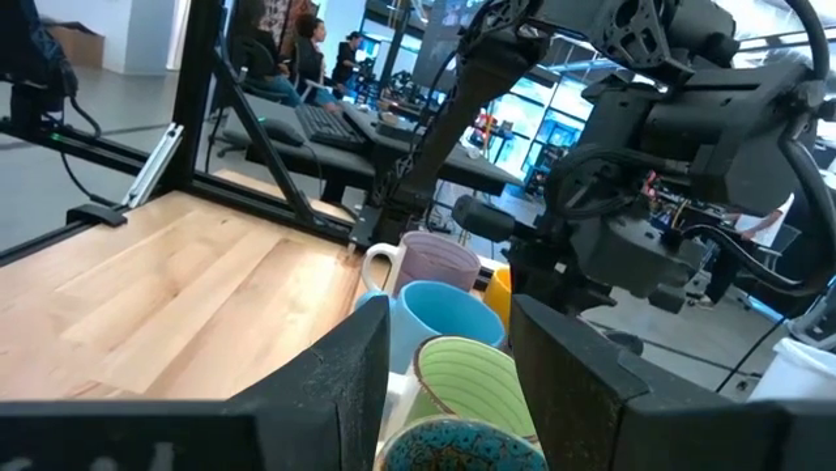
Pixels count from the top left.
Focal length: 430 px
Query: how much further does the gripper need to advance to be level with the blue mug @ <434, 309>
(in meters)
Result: Roughly 0.225 meters.
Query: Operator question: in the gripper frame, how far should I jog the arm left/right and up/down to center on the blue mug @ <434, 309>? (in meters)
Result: Right by 0.006 meters, then down by 0.131 meters.
